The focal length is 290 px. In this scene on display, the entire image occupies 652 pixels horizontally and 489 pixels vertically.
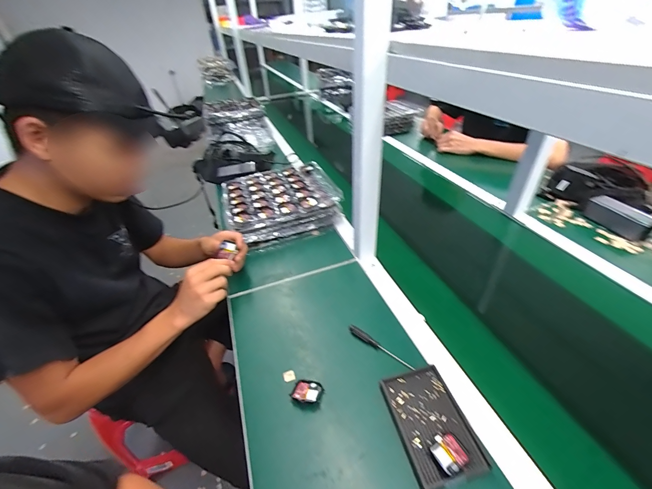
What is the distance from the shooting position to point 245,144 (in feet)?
4.109

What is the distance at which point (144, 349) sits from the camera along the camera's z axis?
1.785ft

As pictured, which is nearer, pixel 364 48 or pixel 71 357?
pixel 364 48

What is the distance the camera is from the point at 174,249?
84.2 centimetres

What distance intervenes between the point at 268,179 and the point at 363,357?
1.974 ft

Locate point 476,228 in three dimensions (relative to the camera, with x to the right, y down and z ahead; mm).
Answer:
(682, -75, 1326)

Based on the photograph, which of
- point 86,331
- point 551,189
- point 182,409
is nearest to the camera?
point 86,331

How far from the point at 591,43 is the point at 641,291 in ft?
1.747

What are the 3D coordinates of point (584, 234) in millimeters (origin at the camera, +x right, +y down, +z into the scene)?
(639, -25, 726)

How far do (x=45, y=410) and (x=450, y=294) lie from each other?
0.747 meters

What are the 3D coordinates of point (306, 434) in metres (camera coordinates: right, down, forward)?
(-0.028, 0.272, 0.419)

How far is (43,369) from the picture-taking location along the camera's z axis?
47.7 cm

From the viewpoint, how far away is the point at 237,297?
2.059ft

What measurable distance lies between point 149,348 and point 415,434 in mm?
478

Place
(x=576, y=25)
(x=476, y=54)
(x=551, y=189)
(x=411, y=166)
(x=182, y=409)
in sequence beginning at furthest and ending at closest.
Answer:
1. (x=411, y=166)
2. (x=551, y=189)
3. (x=182, y=409)
4. (x=576, y=25)
5. (x=476, y=54)

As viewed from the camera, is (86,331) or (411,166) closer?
(86,331)

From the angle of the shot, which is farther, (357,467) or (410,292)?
(410,292)

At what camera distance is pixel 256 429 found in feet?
1.383

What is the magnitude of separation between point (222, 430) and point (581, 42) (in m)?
0.965

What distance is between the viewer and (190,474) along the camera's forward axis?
94.4cm

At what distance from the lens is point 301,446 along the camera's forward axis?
40.6 cm

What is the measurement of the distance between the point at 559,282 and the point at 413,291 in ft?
1.333

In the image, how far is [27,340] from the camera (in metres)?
0.452
